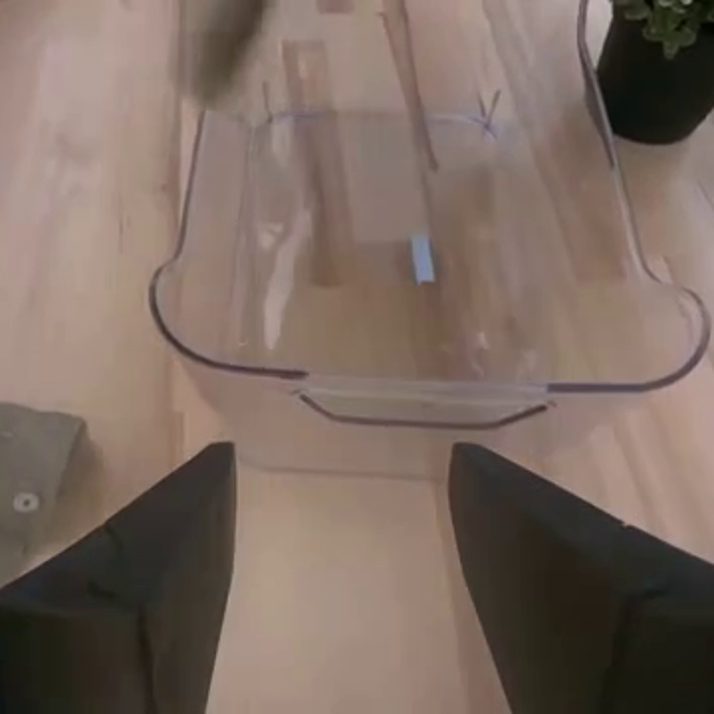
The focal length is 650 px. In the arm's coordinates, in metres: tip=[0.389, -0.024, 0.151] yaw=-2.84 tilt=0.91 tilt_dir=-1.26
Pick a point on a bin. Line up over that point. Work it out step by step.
Bin: at (433, 260)
Spot straight below the gripper: (326, 630)
Error right in the image ≈ 0.060 m
Error up in the image ≈ 0.180 m
Image right, in the arm's axes = (cos(yaw), sin(yaw)) = (cos(-2.84), sin(-2.84)) = (-0.955, -0.297)
Image up, in the arm's axes = (-sin(yaw), cos(yaw)) = (0.297, -0.955)
Move = error right × image right + error up × image up = 0.060 × (-0.955, -0.297) + 0.180 × (0.297, -0.955) = (-0.004, -0.190) m
Target = tip + move = (0.389, -0.024) + (-0.004, -0.190) = (0.385, -0.214) m
Length of the move = √((-0.004)² + (-0.190)²) = 0.190 m
Lined up to begin with (within 0.02 m)? 0.190 ≥ 0.02, so no
